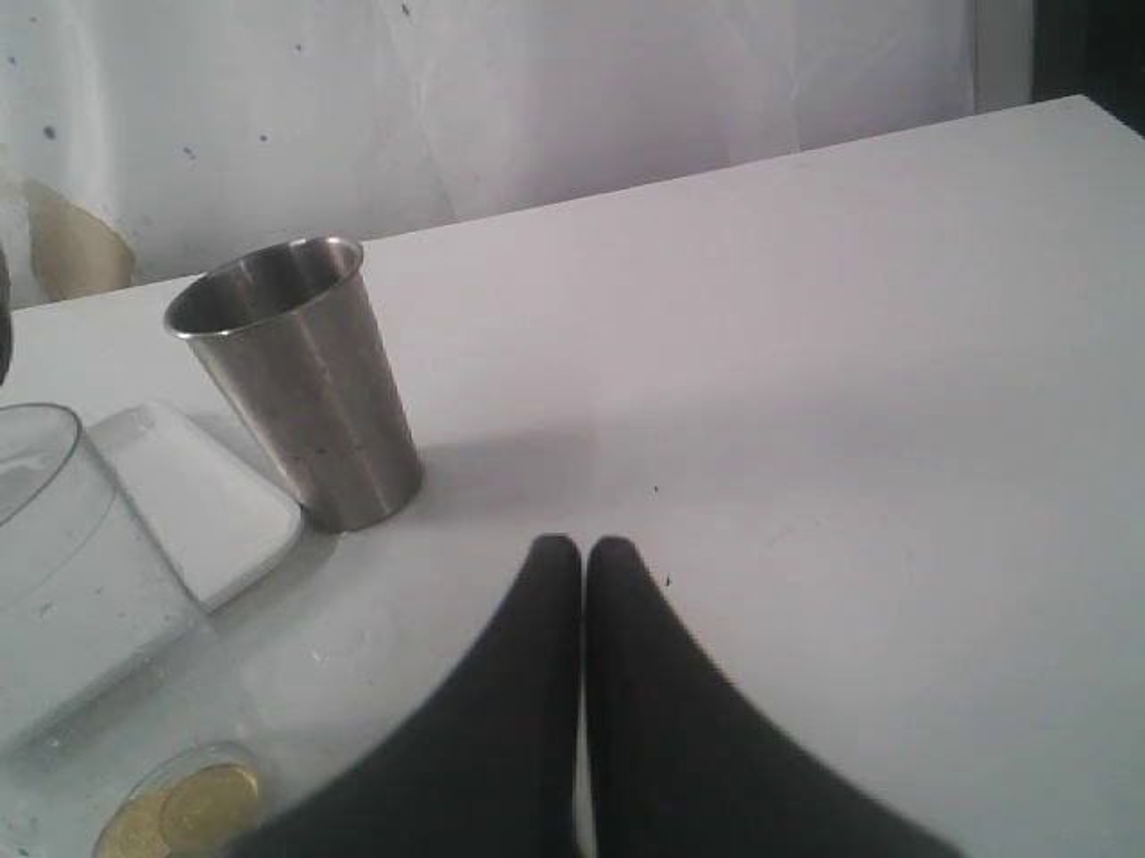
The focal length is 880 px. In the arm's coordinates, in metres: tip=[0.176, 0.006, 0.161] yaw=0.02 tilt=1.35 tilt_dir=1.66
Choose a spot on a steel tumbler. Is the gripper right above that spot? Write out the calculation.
Steel tumbler: pixel (303, 385)
Going straight down, the gripper lands: below the image
Error right in the image ≈ -0.150 m
Error up in the image ≈ 0.255 m
Image right, in the arm's axes = (cos(yaw), sin(yaw)) = (cos(0.02), sin(0.02)) = (1.000, 0.020)
Image up, in the arm's axes = (-sin(yaw), cos(yaw)) = (-0.020, 1.000)
Move = error right · image right + error up · image up = -0.150 · (1.000, 0.020) + 0.255 · (-0.020, 1.000) = (-0.155, 0.252) m
Goal = tip + move = (0.176, 0.006) + (-0.155, 0.252) = (0.021, 0.258) m
Length of the move = √((-0.155)² + 0.252²) = 0.296 m
Lined up (within 0.02 m)? 0.296 ≥ 0.02, so no
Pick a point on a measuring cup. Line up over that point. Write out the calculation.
Measuring cup: pixel (74, 572)
Going straight down, the gripper lands: below the image
Error right in the image ≈ -0.148 m
Error up in the image ≈ 0.090 m
Image right, in the arm's axes = (cos(yaw), sin(yaw)) = (cos(0.02), sin(0.02)) = (1.000, 0.020)
Image up, in the arm's axes = (-sin(yaw), cos(yaw)) = (-0.020, 1.000)
Move = error right · image right + error up · image up = -0.148 · (1.000, 0.020) + 0.090 · (-0.020, 1.000) = (-0.150, 0.087) m
Goal = tip + move = (0.176, 0.006) + (-0.150, 0.087) = (0.026, 0.093) m
Length of the move = √((-0.150)² + 0.087²) = 0.173 m
Lined up already (within 0.02 m)? 0.173 ≥ 0.02, so no
